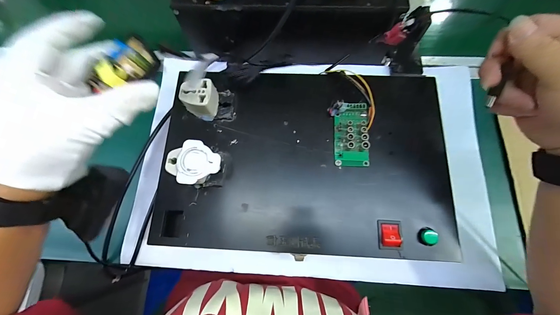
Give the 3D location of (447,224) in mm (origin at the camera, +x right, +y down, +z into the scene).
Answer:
(188, 75, 271)

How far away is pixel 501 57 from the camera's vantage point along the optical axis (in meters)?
0.193

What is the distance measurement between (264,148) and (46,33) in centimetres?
20.9

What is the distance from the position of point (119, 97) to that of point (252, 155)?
6.08 inches

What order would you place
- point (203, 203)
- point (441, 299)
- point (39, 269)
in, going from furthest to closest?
1. point (441, 299)
2. point (39, 269)
3. point (203, 203)

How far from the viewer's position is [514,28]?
7.00 inches

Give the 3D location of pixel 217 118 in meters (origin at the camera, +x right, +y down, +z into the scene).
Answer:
(-0.081, -0.049, 0.310)

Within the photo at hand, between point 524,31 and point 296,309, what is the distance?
310mm

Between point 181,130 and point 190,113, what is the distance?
2.5 centimetres

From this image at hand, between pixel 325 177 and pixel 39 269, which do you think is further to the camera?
pixel 39 269

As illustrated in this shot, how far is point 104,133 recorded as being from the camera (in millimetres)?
178

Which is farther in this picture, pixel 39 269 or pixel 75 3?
pixel 75 3

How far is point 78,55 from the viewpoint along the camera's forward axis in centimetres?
18.2

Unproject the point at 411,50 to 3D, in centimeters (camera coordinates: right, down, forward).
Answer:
(21.1, -17.1, 38.7)

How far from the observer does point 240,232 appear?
0.278m

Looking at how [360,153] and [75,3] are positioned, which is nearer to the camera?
[360,153]

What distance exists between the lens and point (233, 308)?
0.235 m

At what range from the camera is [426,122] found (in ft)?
0.988

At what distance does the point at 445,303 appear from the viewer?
1.955 feet

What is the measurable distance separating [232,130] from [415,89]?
0.242m

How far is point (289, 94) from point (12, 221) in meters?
0.302

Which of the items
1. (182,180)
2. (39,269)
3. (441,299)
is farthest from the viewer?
(441,299)

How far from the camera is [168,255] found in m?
0.333
